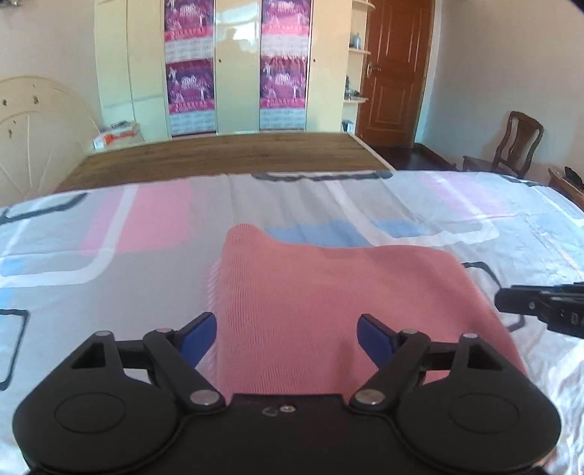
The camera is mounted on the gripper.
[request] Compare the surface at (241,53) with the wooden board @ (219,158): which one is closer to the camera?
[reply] the wooden board @ (219,158)
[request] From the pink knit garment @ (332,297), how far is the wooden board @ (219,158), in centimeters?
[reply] approximately 136 centimeters
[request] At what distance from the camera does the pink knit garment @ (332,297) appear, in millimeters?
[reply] approximately 211 millimeters
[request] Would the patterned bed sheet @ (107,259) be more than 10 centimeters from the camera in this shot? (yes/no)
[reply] yes
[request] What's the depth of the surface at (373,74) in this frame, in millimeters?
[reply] approximately 2536 millimeters
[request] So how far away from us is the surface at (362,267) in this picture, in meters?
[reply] approximately 0.25 meters
